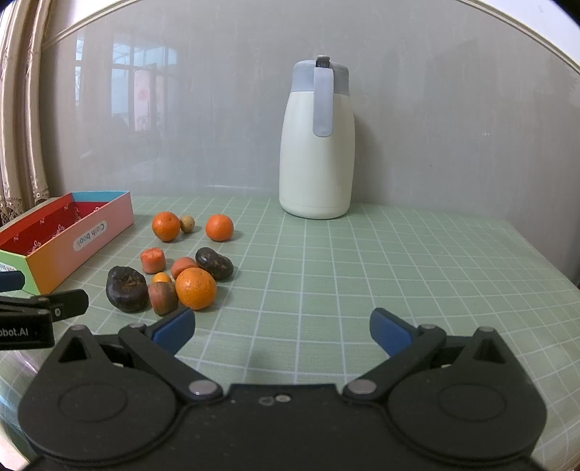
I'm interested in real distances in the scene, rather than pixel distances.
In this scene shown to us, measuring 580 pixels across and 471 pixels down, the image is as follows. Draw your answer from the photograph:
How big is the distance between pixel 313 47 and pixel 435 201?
414mm

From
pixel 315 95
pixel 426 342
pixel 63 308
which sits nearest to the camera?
pixel 426 342

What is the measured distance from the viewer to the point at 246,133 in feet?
1.692

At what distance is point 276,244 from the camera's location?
1.189ft

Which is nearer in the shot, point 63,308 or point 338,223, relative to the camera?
point 63,308

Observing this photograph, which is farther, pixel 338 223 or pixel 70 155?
pixel 70 155

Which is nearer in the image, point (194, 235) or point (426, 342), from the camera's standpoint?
point (426, 342)

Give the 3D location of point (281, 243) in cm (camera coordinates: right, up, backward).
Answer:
(-0.3, 0.4, -36.6)

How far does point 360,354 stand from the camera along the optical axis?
0.646 feet

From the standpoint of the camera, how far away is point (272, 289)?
0.274 metres

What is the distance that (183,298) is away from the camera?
0.225 metres

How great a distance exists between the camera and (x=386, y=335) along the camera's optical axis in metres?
0.114

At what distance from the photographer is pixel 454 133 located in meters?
0.453

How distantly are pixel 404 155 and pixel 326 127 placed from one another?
0.251m

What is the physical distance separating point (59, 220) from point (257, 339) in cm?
44.9

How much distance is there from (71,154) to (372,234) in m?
0.809

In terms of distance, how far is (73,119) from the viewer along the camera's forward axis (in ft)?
1.722

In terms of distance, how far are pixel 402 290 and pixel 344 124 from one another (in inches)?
10.25

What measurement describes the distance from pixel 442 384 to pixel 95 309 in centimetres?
28.9

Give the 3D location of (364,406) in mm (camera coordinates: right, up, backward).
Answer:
(18, -35, -50)

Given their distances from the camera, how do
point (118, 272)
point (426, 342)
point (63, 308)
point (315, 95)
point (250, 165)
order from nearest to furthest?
point (426, 342) → point (63, 308) → point (118, 272) → point (315, 95) → point (250, 165)

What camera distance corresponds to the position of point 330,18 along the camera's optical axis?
0.387 m

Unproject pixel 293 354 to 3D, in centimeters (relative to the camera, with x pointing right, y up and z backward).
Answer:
(0.7, -8.4, -19.8)
